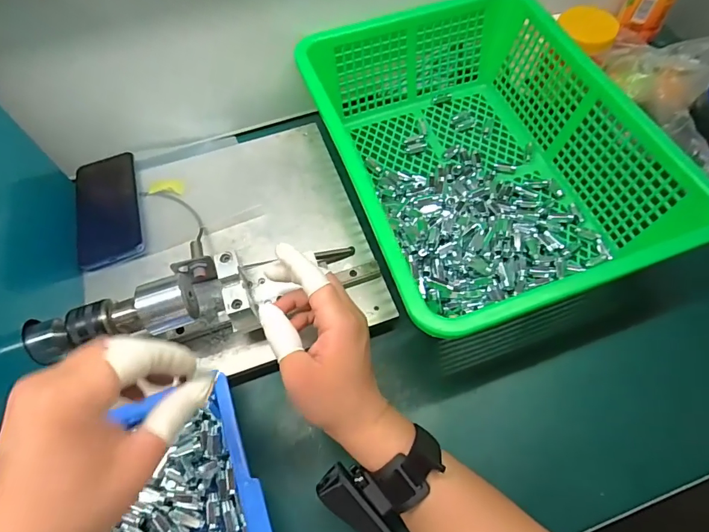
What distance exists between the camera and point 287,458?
0.401 metres

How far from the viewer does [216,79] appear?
536mm

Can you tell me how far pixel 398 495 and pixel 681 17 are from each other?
4.176 feet

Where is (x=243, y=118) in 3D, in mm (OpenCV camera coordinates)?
(-151, -200, 585)

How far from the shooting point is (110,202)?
1.621ft

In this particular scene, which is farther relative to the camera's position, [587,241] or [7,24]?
[587,241]

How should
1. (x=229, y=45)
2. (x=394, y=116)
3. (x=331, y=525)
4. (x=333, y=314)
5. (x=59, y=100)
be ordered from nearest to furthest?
1. (x=333, y=314)
2. (x=331, y=525)
3. (x=59, y=100)
4. (x=229, y=45)
5. (x=394, y=116)

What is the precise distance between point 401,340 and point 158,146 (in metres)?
0.397

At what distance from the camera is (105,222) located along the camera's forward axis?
479 millimetres

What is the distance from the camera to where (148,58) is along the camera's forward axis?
19.11 inches

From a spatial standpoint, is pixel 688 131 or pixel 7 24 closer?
pixel 7 24

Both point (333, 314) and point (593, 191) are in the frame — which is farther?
point (593, 191)

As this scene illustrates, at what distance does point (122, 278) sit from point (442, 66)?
0.485 metres

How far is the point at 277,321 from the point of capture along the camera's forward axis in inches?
12.98

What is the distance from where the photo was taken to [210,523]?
0.363 meters

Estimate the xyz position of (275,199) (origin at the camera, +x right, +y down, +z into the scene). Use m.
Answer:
(-0.093, -0.078, 0.504)

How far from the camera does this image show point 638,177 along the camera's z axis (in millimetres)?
444

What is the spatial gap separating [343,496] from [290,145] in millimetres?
407

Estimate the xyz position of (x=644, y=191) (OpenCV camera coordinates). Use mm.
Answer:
(300, -77, 441)

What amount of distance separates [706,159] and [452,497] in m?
0.457

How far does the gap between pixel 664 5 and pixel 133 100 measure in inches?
27.68

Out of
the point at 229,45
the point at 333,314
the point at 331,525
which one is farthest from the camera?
the point at 229,45

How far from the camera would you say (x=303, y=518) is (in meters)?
0.377
